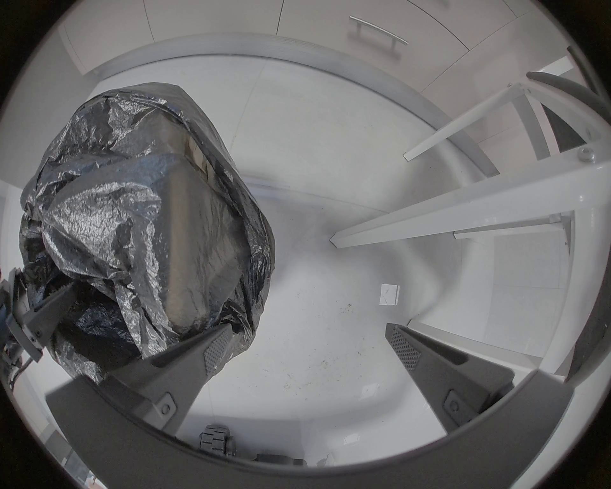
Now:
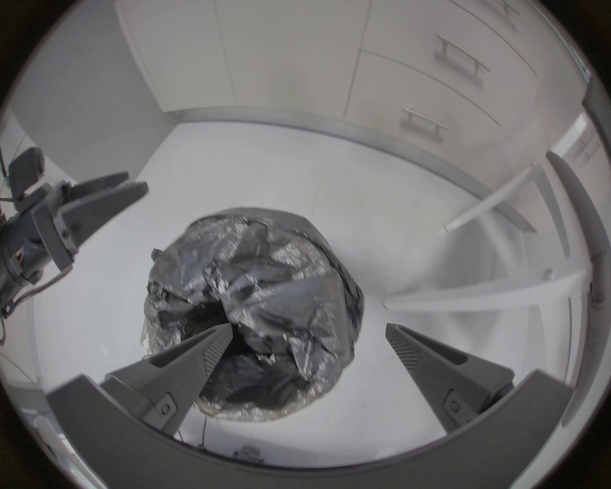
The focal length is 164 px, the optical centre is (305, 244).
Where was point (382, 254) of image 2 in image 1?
[327, 182]
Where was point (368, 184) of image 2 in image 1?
[309, 105]
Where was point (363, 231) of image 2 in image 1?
[301, 155]
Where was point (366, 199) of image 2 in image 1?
[305, 120]
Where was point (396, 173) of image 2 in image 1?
[344, 95]
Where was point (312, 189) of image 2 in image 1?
[237, 112]
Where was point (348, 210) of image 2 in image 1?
[281, 132]
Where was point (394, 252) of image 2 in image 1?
[342, 179]
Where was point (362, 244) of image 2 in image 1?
[301, 170]
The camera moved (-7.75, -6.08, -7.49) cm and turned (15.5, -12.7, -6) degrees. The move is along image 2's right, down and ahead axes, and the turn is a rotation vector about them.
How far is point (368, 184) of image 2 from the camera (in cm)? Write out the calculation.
Same point in image 1: (309, 105)
Lens distortion: too large to triangulate
Depth by eye ≈ 50.4 cm
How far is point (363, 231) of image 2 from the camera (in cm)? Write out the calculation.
Same point in image 1: (301, 155)
Lens distortion: too large to triangulate
Depth by eye ≈ 45.3 cm
